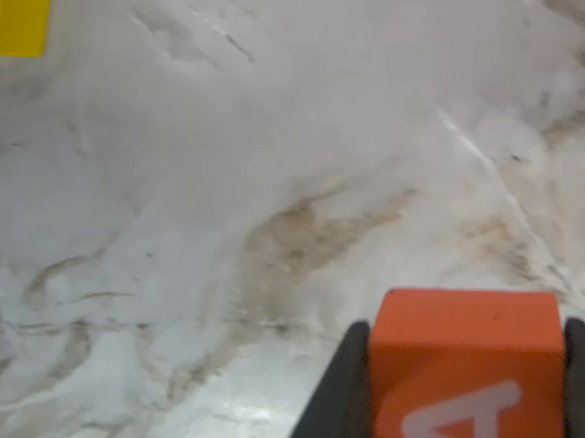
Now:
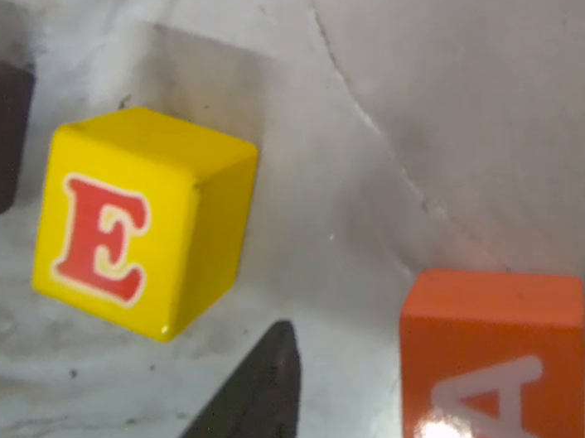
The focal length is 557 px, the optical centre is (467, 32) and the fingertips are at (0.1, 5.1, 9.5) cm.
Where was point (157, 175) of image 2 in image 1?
out of view
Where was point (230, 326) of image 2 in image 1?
[42, 79]
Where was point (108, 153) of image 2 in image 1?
out of view
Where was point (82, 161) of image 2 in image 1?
out of view
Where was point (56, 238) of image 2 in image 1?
out of view
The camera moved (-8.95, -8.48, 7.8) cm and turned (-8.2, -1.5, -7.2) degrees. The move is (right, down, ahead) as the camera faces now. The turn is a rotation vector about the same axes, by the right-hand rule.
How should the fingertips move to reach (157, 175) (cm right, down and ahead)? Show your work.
Same point in image 1: out of view, so can't triangulate
Depth by eye ≈ 9.1 cm
Right of the camera = (x - centre x) × depth / focal length = (157 - 467) × 9.1 / 557 = -5.1 cm
Down from the camera = (y - centre y) × depth / focal length = (175 - 32) × 9.1 / 557 = 2.3 cm
Offset = (right, down, depth) - fingertips = (-5.1, 2.3, 9.1) - (0.1, 5.1, 9.5) = (-5.2, -2.8, -0.4) cm
Would closing now pinch that exact spot? no
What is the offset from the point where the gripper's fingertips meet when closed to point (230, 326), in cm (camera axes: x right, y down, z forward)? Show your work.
Same point in image 1: (42, 79)
Lens distortion: small
With the camera's turn undone = (42, 79) rotated by (8.2, 1.5, 7.2) degrees = (65, -53)
Parallax in y = -53 - 326 = -379 px
Pixels from centre = -53 - 32 = -85 px
Depth = (focal length × move down - pixels from centre × move ahead) / parallax = (557 × (-8.48) - (-85) × 7.8) / (-379) = (-4723.36 - (-663)) / (-379) = -4060.36 / (-379) = 10.7 cm
Right of the camera ≈ -4.5 cm
Down from the camera ≈ 5.3 cm
Offset = (right, down, depth) - fingertips = (-4.5, 5.3, 10.7) - (0.1, 5.1, 9.5) = (-4.6, 0.2, 1.2) cm
Would closing now pinch that exact spot? maybe
